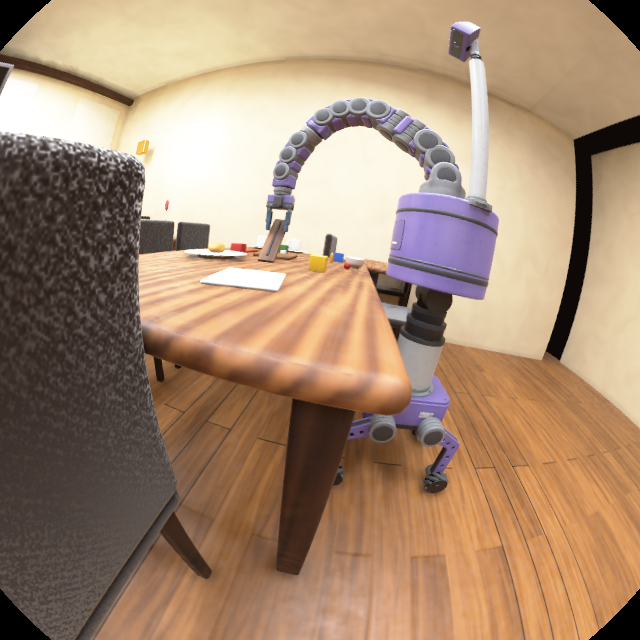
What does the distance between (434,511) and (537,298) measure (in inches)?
116.52

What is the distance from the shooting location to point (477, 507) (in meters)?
0.681

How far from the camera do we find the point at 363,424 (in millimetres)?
769

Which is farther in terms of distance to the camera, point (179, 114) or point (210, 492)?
point (179, 114)

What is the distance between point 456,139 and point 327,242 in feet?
6.962

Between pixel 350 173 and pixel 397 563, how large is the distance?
115.02 inches

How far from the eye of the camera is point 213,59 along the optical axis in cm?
176.4

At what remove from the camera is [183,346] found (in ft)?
0.670

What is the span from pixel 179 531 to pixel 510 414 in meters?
1.925

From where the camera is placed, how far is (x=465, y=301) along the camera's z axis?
2.494 meters

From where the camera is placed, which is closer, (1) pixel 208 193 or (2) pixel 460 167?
(2) pixel 460 167

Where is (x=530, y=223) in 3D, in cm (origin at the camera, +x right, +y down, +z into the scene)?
(248.5, -113.9, 208.4)

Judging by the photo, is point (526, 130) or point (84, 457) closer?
point (84, 457)

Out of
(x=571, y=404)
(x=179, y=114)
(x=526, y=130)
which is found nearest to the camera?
(x=571, y=404)

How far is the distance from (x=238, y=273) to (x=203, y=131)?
322.5cm

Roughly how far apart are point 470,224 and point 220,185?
286.3 centimetres

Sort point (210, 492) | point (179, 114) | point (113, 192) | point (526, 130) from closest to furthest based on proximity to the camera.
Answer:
1. point (113, 192)
2. point (210, 492)
3. point (526, 130)
4. point (179, 114)

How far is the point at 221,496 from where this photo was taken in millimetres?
679

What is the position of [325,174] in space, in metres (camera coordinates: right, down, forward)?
(0.058, -1.532, 2.350)

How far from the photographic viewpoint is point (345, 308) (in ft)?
1.245

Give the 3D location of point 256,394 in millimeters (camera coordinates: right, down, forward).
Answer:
(-349, 409, 1314)

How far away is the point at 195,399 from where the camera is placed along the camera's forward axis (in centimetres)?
115.6

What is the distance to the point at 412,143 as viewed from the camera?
62.2 cm
